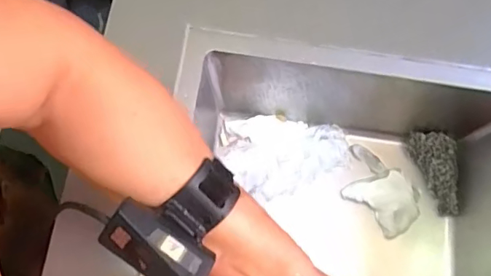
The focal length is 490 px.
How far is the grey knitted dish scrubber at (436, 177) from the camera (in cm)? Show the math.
Edge pixels: (415, 131), (458, 214)
Physical size ≈ 12.6 cm
Size in the image = √((458 − 415)² + (214 − 131)²) = 93 px
Depth = focal length × physical size / size in the image = 490 × 12.6 / 93 = 66.4 cm
